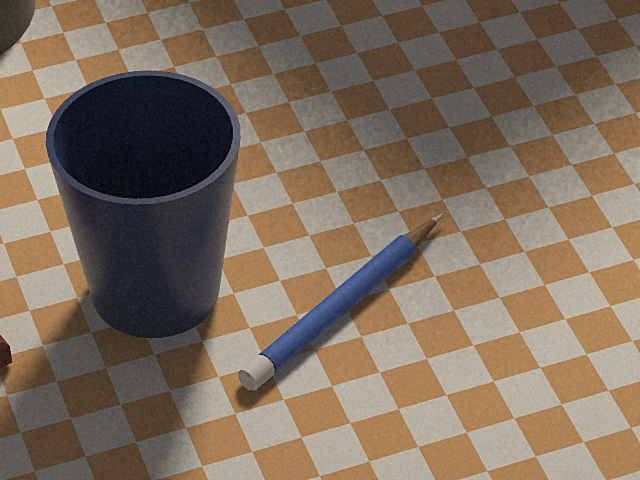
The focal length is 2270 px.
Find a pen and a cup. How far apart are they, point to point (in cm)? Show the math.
Pen: at (333, 307), depth ≈ 93.2 cm
Cup: at (142, 155), depth ≈ 93.7 cm
Offset in the image plane ≈ 10.1 cm
Depth offset = 93.7 − 93.2 = 0.5 cm
Total distance = √(offset in the image plane² + depth offset²) = √(10.1² + 0.5²) = 10.1 cm
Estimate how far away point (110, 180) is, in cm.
93.8
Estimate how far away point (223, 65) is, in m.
1.051
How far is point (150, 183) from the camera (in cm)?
94.6
